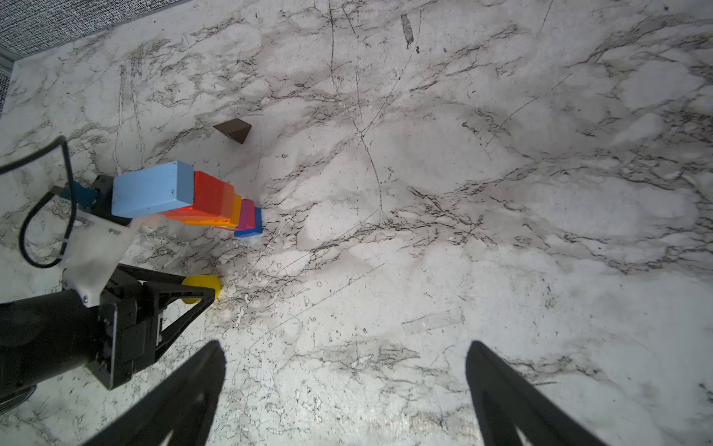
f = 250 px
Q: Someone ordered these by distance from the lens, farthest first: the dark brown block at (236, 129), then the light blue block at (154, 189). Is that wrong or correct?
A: correct
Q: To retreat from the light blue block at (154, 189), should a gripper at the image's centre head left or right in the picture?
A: right
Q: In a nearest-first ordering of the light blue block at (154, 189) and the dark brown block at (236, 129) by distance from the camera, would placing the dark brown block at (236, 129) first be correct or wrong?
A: wrong
